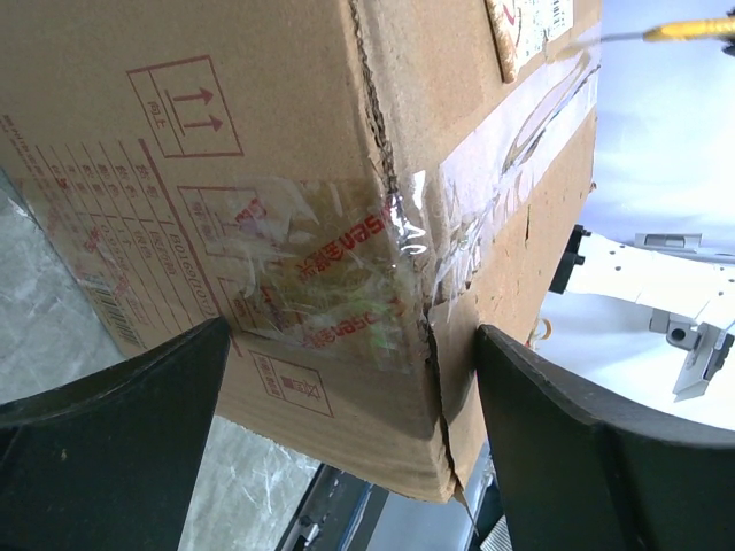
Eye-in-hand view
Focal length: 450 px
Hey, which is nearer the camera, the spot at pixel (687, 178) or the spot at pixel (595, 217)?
The spot at pixel (687, 178)

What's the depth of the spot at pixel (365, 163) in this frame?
8.5 centimetres

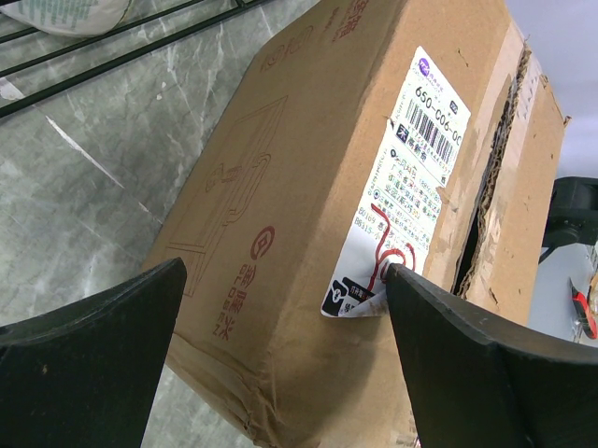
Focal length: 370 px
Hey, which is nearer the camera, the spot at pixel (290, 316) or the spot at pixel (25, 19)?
The spot at pixel (290, 316)

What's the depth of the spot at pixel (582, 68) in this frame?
61.2 centimetres

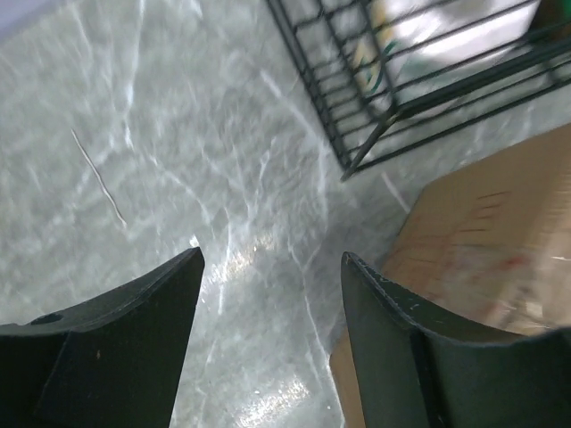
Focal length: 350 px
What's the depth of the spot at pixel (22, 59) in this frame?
33.5 centimetres

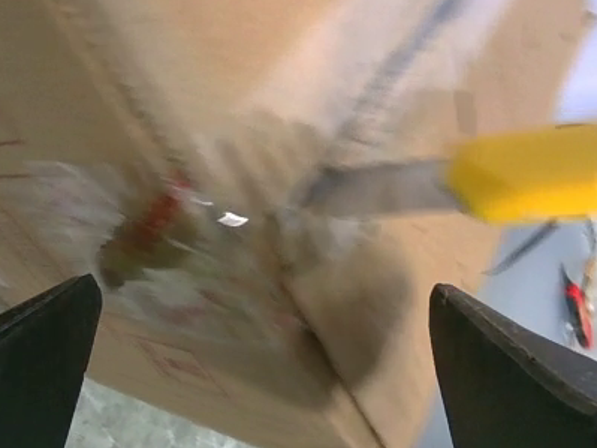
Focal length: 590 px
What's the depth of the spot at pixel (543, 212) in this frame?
10.1 centimetres

